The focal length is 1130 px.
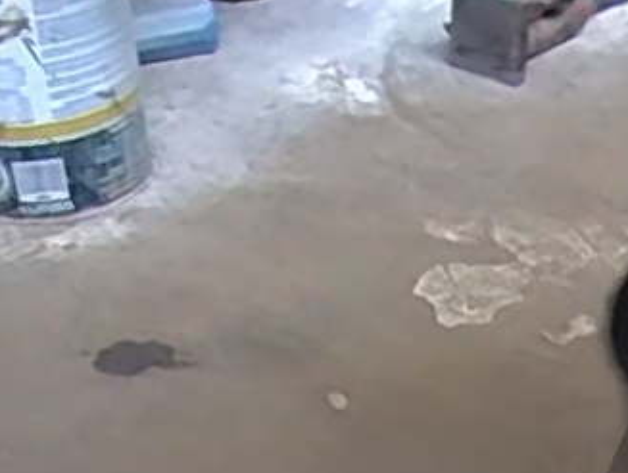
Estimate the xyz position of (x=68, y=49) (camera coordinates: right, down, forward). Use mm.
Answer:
(-196, -150, 912)

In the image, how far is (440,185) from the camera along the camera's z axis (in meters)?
1.000

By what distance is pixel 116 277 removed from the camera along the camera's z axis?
895mm

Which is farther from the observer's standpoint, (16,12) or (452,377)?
(16,12)

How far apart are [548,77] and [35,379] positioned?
0.661 metres

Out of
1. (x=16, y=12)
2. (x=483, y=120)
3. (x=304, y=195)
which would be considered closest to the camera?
(x=16, y=12)

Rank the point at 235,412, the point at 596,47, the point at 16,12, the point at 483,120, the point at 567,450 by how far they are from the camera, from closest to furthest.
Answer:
the point at 567,450 → the point at 235,412 → the point at 16,12 → the point at 483,120 → the point at 596,47

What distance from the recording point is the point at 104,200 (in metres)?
0.988

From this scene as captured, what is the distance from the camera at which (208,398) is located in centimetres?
76.3

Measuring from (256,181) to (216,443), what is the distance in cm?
36.0

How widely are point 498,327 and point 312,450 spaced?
0.176m

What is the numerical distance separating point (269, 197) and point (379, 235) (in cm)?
12.1

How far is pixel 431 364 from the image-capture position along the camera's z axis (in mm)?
773

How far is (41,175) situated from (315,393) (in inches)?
13.39

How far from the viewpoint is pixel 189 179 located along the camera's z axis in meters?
1.050

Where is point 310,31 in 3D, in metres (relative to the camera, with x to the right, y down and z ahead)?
(-0.004, -0.243, 1.339)

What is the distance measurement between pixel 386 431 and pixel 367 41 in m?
0.691

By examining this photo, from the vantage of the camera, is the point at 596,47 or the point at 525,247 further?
the point at 596,47

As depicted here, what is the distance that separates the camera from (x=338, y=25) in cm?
136.0

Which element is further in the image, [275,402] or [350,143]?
[350,143]

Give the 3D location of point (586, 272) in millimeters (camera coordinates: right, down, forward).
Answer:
(209, 27, 859)

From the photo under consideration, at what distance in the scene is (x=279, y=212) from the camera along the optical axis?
0.971 metres

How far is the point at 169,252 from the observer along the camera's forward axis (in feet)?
3.007
